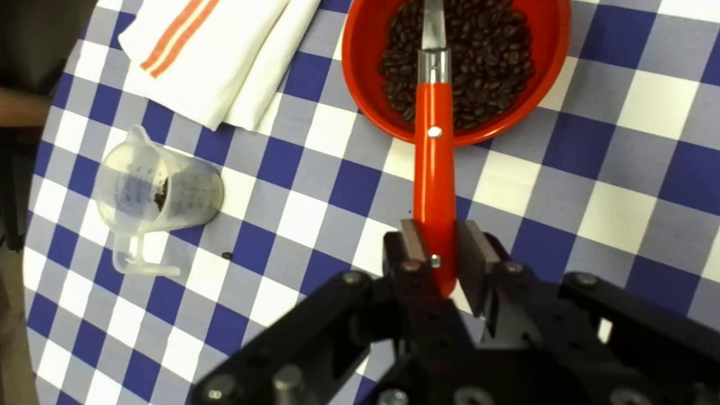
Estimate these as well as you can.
Question: real length of the handle at (433, 201)? In meters, please.
Answer: 0.073 m

Question: would the handle at (433, 201) be more than 0.032 m across
Answer: No

Question: Camera distance of the red bowl? In meters, please.
Answer: 0.338 m

Question: Distance of the handle at (433, 201) from the lens? In meters, please.
Answer: 0.170 m

